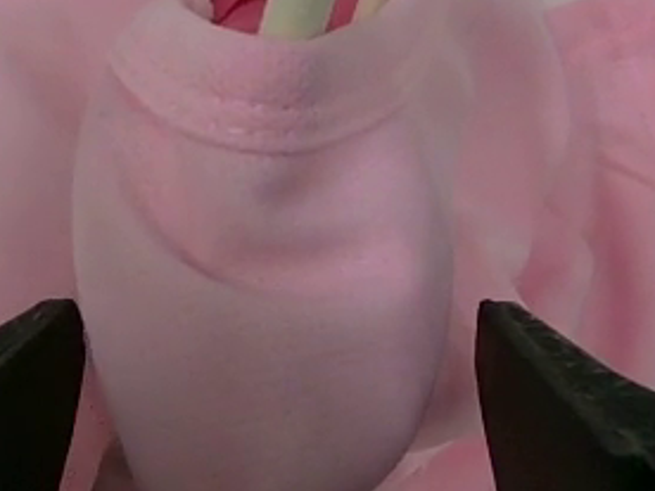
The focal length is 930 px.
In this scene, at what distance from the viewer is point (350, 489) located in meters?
0.138

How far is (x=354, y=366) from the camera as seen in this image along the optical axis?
0.424ft

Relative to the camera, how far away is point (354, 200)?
0.408 ft

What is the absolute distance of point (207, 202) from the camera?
0.118m

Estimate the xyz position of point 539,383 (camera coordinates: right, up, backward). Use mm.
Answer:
(24, -16, -108)

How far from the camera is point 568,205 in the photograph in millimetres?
291

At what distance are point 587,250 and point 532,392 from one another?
0.637 ft

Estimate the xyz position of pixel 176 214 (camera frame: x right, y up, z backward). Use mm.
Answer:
(-19, 4, -119)

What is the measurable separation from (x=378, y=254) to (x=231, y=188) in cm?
2.3

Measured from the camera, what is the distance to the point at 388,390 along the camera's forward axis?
131 millimetres

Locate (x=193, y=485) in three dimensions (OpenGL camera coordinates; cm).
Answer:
(-2.0, -3.5, -13.7)

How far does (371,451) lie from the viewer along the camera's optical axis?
0.135m

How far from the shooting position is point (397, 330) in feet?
0.424

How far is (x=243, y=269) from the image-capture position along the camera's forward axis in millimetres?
121
